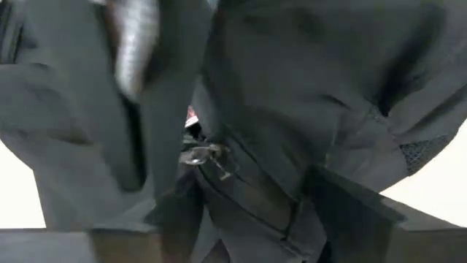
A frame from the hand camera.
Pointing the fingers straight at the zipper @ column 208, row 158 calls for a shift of 2 cm to the left and 1 cm up.
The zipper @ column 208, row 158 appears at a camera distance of 9 cm.
